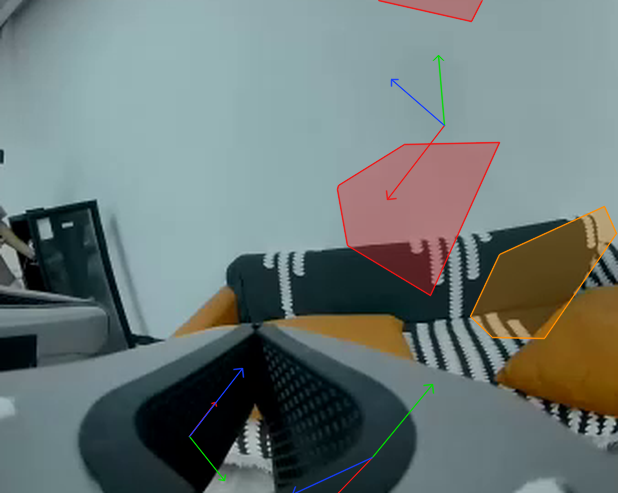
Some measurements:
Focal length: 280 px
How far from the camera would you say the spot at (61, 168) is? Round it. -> About 138cm.
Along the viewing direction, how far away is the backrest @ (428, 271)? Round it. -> About 104cm.
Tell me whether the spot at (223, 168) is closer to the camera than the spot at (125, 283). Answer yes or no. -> Yes.
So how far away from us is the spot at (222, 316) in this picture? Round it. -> About 106cm.
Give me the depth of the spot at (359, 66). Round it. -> About 93cm.
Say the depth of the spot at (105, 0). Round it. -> About 97cm.
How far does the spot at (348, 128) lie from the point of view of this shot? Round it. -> About 102cm.
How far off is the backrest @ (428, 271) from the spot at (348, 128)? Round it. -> About 62cm.
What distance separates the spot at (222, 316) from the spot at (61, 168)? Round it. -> About 158cm.
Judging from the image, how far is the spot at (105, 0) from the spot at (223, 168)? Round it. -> About 137cm.
